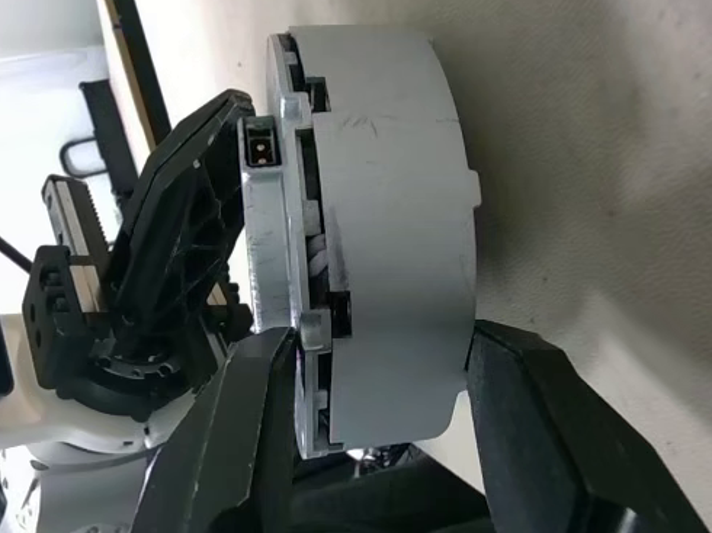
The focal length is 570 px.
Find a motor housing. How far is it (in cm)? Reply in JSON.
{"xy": [394, 224], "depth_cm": 8.9}
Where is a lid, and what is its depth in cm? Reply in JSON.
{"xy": [266, 259], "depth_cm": 10.2}
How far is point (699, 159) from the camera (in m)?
0.08
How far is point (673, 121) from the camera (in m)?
0.09
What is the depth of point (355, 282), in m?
0.09
